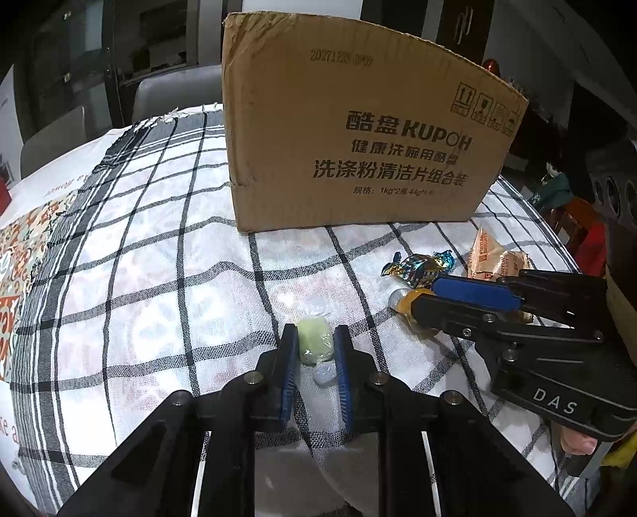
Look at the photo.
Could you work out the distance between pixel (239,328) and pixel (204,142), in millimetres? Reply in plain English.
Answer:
Pixel (239,328) and pixel (204,142) are 294 mm apart.
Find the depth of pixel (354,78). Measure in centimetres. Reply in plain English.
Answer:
The range from the camera to pixel (354,78) is 9.9 cm.
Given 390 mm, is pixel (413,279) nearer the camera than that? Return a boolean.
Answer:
True
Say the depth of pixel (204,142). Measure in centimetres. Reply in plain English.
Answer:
Measured from the camera, pixel (204,142) is 29.1 cm away.
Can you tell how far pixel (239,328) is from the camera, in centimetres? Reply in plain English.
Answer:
Measured from the camera, pixel (239,328) is 13.1 cm away.
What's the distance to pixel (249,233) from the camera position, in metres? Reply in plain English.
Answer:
The z-distance from the camera to pixel (249,233) is 0.180 m.
